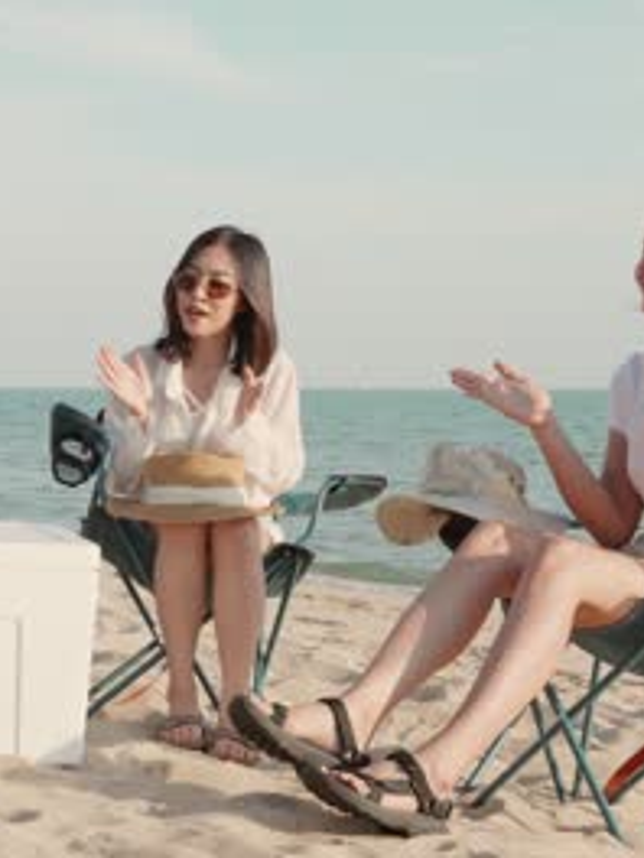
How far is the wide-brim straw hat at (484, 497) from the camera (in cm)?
368.4
